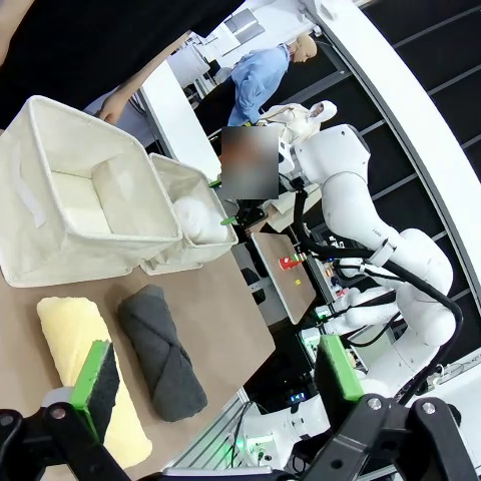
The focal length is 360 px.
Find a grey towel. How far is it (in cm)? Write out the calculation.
Position in the image: (163, 352)
Edge pixels: (134, 292), (186, 417)
Span in pixels = √((186 − 134)² + (417 − 292)²) = 135 px
Physical span ≈ 20.6 cm
Depth = focal length × physical span / span in pixels = 360 × 20.6 / 135 = 54.9 cm
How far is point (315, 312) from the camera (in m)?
2.418
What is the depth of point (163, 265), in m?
0.715
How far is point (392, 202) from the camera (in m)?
4.032
